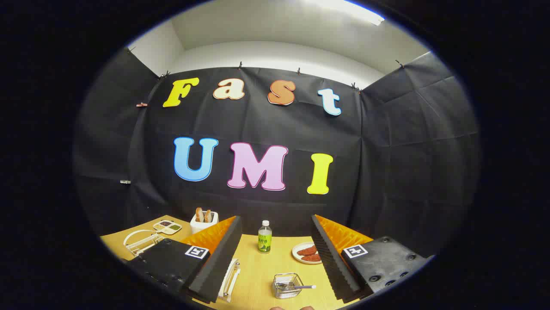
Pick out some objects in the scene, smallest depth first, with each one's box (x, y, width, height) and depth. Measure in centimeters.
1. white container: [190, 211, 29, 23]; 45.2 cm
2. green plastic bottle: [258, 220, 14, 33]; 51.3 cm
3. reddish-brown food piece: [297, 245, 20, 11]; 53.1 cm
4. colorful letter cutout: [174, 137, 44, 45]; 73.9 cm
5. colorful letter cutout: [163, 78, 36, 29]; 76.5 cm
6. colorful letter cutout: [227, 143, 61, 48]; 82.0 cm
7. colorful letter cutout: [213, 78, 32, 22]; 82.7 cm
8. colorful letter cutout: [268, 80, 28, 25]; 87.5 cm
9. colorful letter cutout: [307, 153, 26, 42]; 87.6 cm
10. colorful letter cutout: [318, 89, 23, 27]; 92.8 cm

